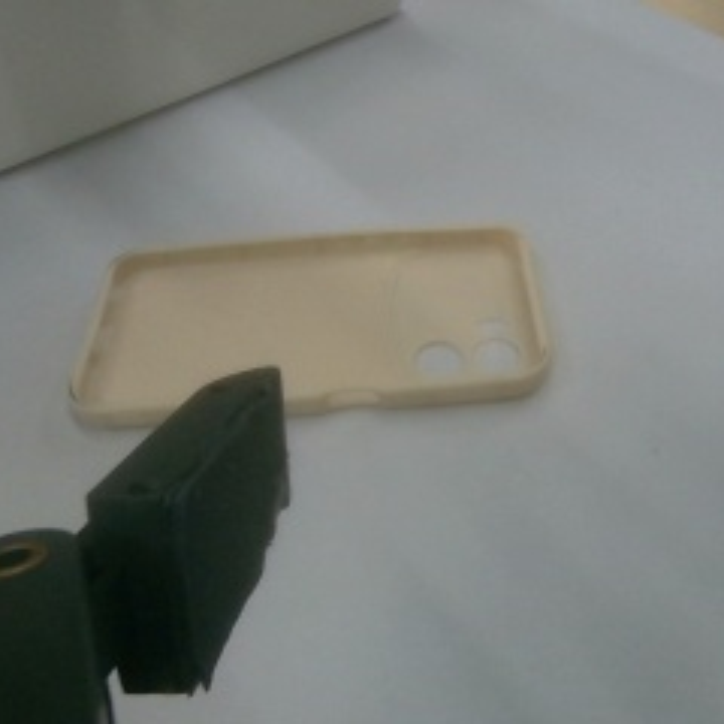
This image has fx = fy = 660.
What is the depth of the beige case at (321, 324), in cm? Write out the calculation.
True span ≈ 16.8 cm
Opposite edges: (88, 340), (542, 309)
Apparent span = sqrt((542 - 88)^2 + (340 - 309)^2) = 455 px
Depth = focal length * true span / apparent span = 660 * 16.8 / 455 = 24.4 cm
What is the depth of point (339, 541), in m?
0.199
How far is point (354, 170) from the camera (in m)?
0.309
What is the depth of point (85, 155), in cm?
31.5
